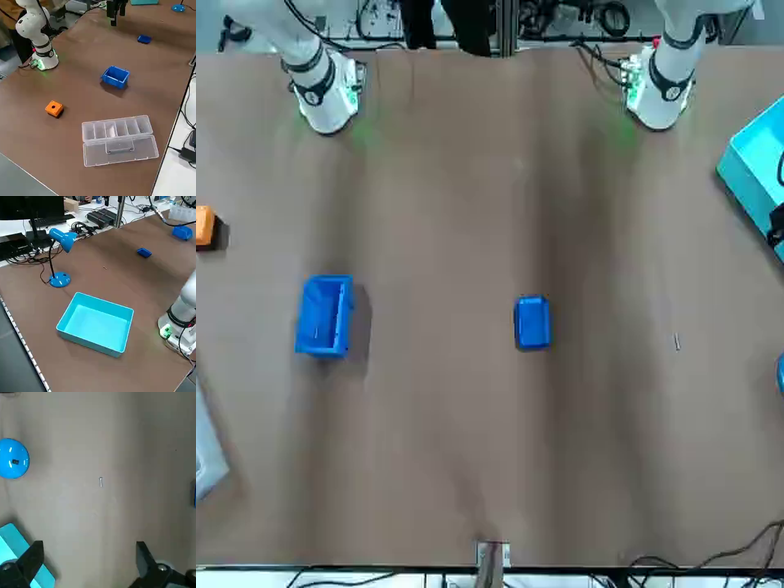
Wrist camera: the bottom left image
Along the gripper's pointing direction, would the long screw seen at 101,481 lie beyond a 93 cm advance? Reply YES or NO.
NO
